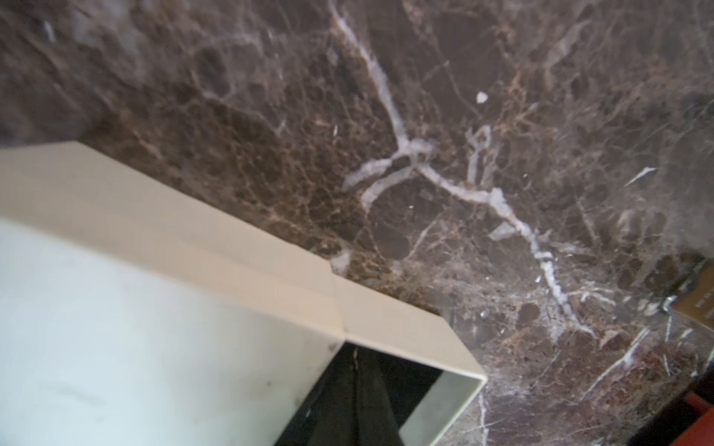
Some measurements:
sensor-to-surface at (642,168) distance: 120 mm
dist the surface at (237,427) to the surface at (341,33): 105 mm
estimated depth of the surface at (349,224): 94 mm
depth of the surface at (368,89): 79 mm
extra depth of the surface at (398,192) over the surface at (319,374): 28 mm
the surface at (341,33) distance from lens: 72 mm
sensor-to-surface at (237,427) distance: 65 mm
